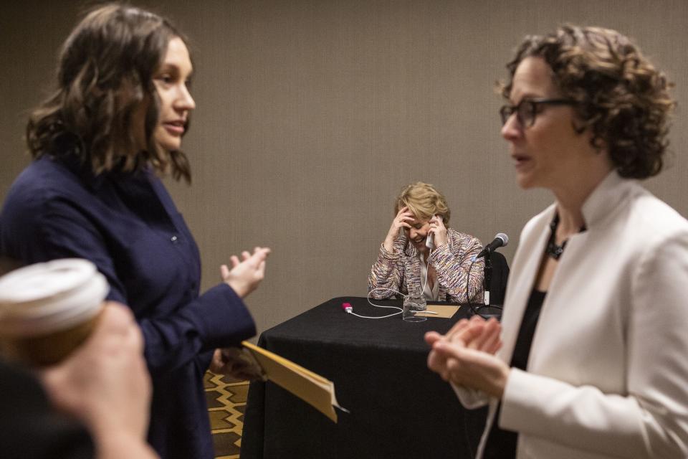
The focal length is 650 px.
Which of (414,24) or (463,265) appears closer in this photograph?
(463,265)

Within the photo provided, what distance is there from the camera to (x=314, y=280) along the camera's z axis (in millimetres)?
5727

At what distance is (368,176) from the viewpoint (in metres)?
5.55

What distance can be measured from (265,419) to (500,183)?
3047mm

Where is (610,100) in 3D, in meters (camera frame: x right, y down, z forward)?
(0.54, -0.26, 1.32)

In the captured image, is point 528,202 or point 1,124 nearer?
point 528,202

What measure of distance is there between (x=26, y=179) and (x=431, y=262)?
10.1 ft

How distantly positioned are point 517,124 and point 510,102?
78mm

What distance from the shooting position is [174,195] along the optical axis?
5.98m

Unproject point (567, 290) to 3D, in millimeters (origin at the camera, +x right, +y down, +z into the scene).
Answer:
(459, 125, 1325)

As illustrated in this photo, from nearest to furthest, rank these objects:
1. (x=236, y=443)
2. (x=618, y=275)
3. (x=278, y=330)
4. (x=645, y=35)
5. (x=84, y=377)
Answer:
(x=84, y=377) → (x=618, y=275) → (x=278, y=330) → (x=236, y=443) → (x=645, y=35)

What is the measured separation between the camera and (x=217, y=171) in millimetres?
5891

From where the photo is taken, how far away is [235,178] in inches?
231

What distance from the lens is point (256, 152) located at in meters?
5.79

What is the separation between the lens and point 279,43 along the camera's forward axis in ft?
18.7

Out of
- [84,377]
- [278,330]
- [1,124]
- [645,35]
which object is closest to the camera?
[84,377]

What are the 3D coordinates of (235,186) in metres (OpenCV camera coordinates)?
(-0.98, -0.39, 5.86)

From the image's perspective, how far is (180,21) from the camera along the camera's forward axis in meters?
5.89

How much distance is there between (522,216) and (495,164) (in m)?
0.47

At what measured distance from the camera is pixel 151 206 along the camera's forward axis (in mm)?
1481

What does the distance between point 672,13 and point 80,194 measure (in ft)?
16.0

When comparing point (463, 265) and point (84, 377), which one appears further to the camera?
point (463, 265)

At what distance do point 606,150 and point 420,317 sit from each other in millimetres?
2100
